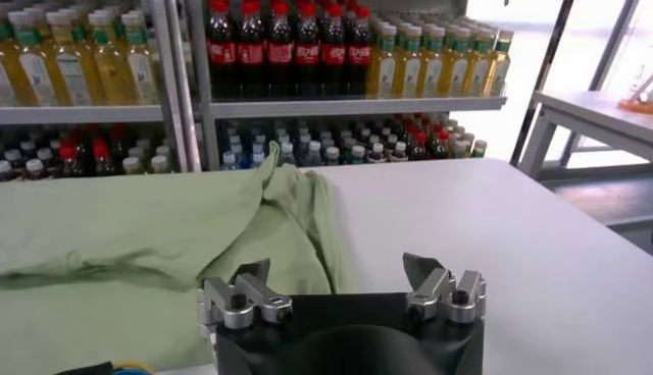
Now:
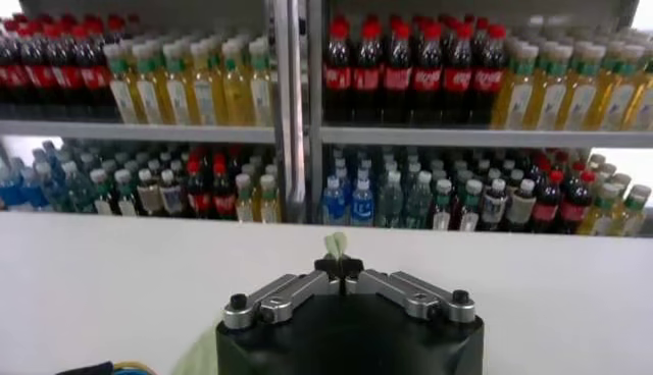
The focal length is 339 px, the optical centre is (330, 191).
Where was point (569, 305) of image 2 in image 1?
[411, 202]
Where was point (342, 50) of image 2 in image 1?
[224, 25]
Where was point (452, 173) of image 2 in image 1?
[339, 142]
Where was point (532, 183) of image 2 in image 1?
[404, 145]
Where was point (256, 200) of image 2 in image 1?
hidden
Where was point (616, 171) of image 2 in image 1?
[465, 131]
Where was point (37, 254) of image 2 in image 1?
out of view
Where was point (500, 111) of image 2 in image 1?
[372, 82]
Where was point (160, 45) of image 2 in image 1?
[3, 12]
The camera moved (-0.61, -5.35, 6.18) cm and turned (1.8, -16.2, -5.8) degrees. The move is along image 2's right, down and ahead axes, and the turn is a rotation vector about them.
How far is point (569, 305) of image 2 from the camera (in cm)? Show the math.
Match in image 1: (411, 202)
Lens distortion: small
With the camera's turn undone = (411, 202) rotated by (-1.8, 16.2, 5.8) degrees = (521, 229)
Parallax in y = 229 - 305 = -76 px
Pixels from centre = 229 - 191 = 38 px
Depth = (focal length × move down - pixels from centre × move ahead) / parallax = (339 × (-5.35) - 38 × 6.18) / (-76) = (-1813.65 - 234.84) / (-76) = -2048.49 / (-76) = 27.0 cm
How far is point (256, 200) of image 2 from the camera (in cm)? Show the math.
Match in image 1: hidden, so can't triangulate
Depth by eye ≈ 96.7 cm
